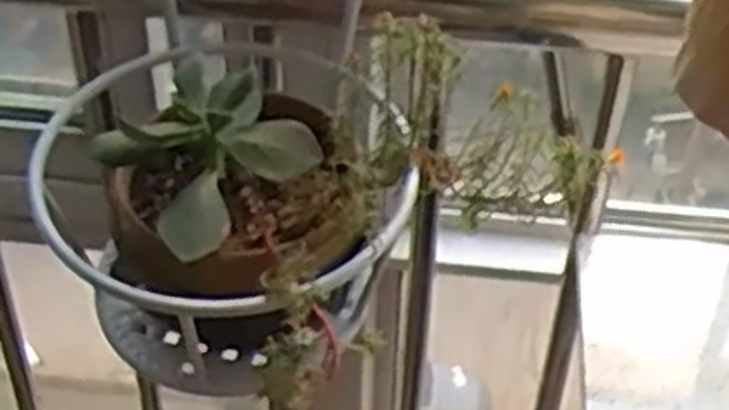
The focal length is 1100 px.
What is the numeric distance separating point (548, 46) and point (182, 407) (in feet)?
2.37

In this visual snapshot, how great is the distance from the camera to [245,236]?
0.63 meters

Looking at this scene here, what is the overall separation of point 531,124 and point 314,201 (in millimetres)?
133

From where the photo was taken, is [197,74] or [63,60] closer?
[197,74]

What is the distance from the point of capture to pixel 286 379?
0.54 meters

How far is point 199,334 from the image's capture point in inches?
26.81

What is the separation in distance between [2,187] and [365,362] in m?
0.36

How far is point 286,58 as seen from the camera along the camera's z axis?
732 mm

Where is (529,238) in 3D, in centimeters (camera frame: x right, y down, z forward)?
(14.0, 2.8, 93.1)

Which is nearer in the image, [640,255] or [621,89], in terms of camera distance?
[621,89]

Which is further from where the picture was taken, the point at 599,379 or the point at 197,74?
the point at 599,379

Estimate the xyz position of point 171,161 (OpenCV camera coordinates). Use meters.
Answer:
(-0.118, -0.027, 0.676)

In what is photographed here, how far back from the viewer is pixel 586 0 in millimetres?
714

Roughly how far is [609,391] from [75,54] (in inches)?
18.26

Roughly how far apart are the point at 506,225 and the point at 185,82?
376 mm

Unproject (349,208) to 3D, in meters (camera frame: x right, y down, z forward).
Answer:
(-0.009, 0.002, 0.633)

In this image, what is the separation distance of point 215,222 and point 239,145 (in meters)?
0.05

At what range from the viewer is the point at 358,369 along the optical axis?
3.471 feet

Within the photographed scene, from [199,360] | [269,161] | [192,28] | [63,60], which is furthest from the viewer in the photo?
[63,60]

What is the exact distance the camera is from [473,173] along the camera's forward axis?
0.65 metres

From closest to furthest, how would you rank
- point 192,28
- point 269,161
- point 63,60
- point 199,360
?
point 269,161
point 199,360
point 192,28
point 63,60

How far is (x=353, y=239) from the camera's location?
2.106 ft

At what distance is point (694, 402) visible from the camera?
0.71 m
